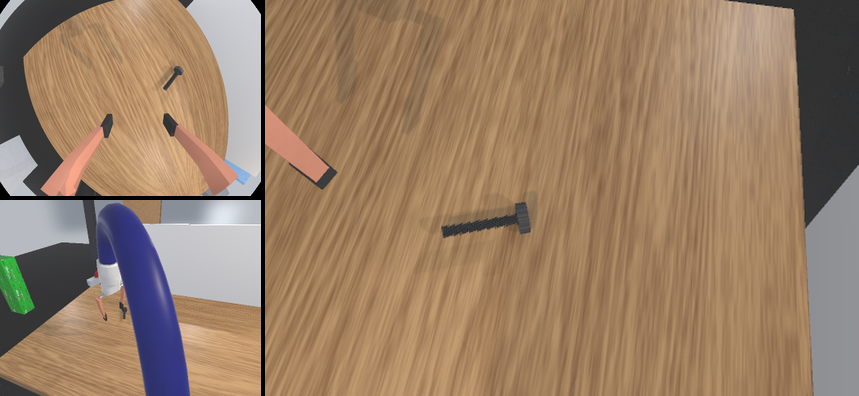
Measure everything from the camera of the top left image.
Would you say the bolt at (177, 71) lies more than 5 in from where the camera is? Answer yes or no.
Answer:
Yes.
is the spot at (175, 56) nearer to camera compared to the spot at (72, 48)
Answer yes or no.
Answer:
No.
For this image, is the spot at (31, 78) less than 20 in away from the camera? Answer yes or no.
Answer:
Yes.
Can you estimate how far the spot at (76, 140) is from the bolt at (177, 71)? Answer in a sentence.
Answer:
The Euclidean distance from the bolt at (177, 71) to the spot at (76, 140) measures 13.8 in.
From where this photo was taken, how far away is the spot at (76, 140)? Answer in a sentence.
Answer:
The photo places the spot at (76, 140) at a depth of 9.3 in.
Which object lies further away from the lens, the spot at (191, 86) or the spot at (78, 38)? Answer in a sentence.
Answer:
Looking at the spot at (191, 86) and the spot at (78, 38), the one further back is the spot at (191, 86).
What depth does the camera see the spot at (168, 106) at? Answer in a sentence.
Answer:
The photo places the spot at (168, 106) at a depth of 10.4 in.
